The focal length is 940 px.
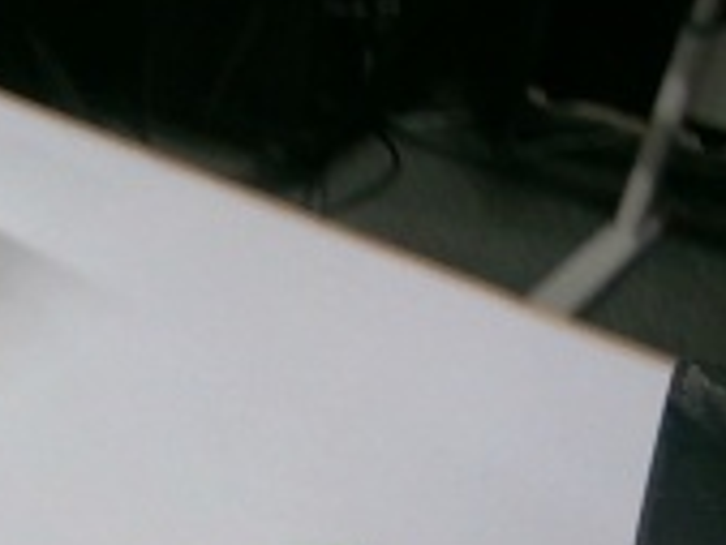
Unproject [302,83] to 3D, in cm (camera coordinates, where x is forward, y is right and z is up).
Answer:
(175.5, -11.6, 34.3)

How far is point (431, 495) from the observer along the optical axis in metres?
0.336

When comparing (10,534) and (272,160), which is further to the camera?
(272,160)

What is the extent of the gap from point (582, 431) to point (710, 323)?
1.317 metres

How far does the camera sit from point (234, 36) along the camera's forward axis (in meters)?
1.729

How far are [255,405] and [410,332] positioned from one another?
8.5 cm

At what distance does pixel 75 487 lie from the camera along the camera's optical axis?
31.3 cm

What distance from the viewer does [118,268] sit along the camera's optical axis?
429 millimetres

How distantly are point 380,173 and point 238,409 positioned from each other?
162.9 cm

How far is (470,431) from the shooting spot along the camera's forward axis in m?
0.368

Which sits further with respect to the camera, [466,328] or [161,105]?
[161,105]

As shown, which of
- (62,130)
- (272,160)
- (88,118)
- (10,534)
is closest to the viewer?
(10,534)

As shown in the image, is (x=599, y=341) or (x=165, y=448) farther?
(x=599, y=341)

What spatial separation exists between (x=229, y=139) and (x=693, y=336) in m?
0.888

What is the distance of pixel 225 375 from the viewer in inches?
14.80

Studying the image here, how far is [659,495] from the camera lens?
97 mm

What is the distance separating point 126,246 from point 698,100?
1410mm

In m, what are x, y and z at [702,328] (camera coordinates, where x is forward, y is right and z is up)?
(1.604, 0.516, -0.093)

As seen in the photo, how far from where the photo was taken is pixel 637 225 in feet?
5.804

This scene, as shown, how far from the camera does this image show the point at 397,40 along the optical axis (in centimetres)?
208.1

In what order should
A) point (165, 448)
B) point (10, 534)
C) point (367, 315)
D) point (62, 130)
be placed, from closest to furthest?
point (10, 534) < point (165, 448) < point (367, 315) < point (62, 130)

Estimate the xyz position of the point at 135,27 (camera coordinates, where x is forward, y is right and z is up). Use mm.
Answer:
(1766, -432, 465)

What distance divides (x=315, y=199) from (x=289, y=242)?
138.9 cm
